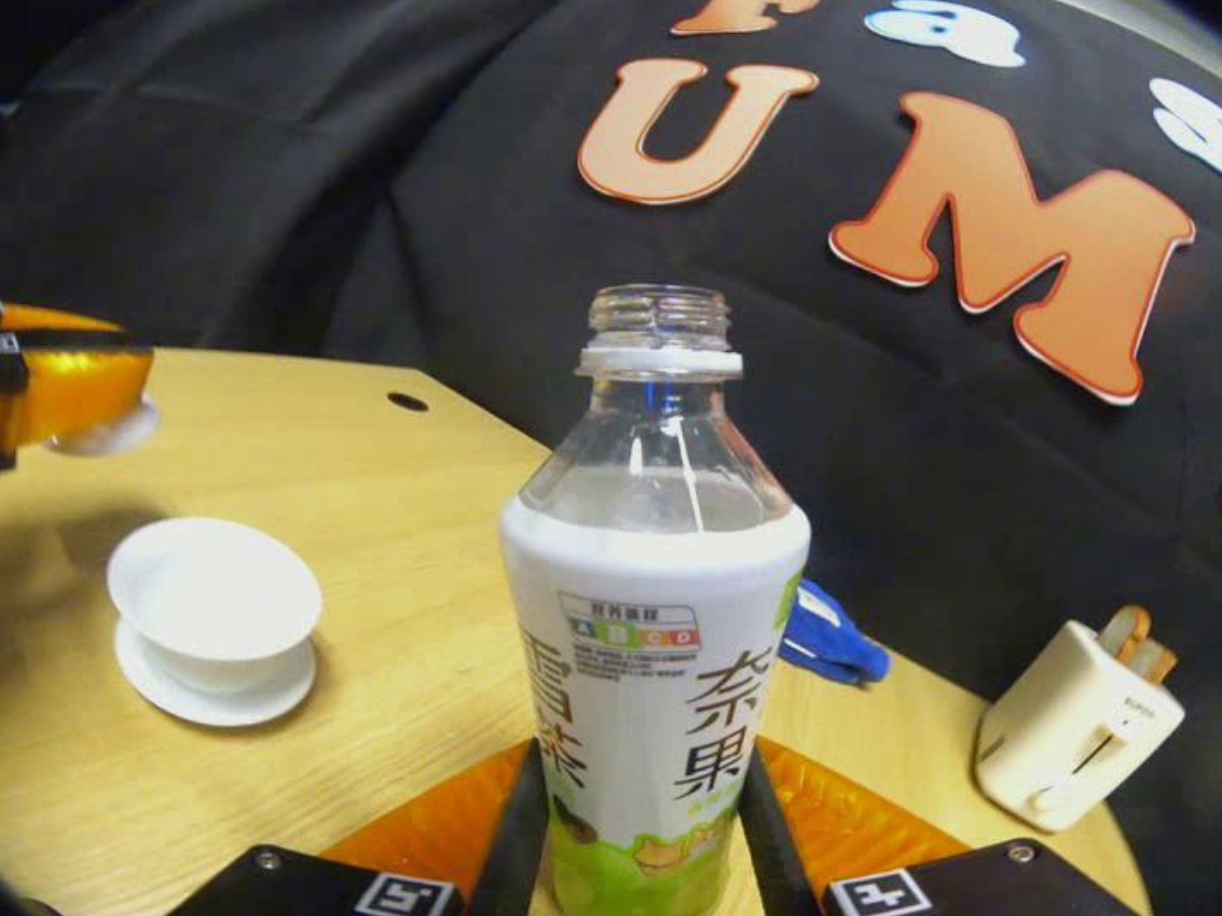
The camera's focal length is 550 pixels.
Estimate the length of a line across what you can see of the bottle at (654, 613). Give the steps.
True span ~ 5.0 cm
Endpoints: (508, 577), (777, 644)
Span in the image = sqrt((777 - 508)**2 + (644 - 577)**2) = 277 px
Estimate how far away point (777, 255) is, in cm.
47.5
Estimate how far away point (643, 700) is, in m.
0.09
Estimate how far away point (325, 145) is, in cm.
49.5
